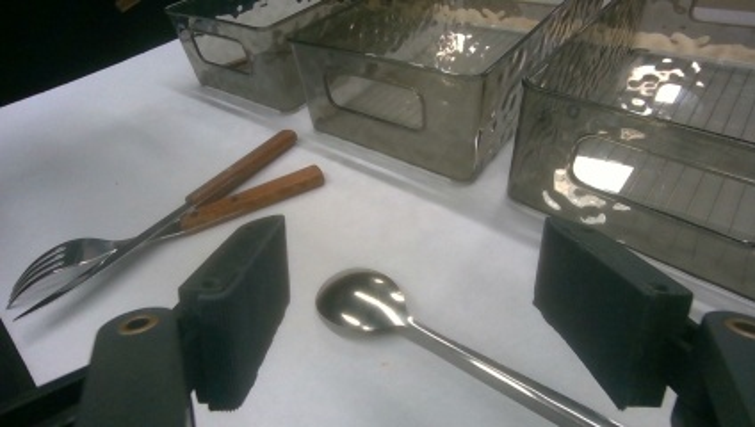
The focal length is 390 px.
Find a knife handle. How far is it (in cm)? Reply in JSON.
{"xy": [305, 180], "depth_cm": 26.8}
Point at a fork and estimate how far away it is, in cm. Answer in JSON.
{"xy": [64, 262], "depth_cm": 22.7}
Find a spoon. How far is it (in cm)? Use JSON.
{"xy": [360, 298], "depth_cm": 20.5}
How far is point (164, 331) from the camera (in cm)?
6.2
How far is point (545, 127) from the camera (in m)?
0.19
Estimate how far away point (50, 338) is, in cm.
20.9
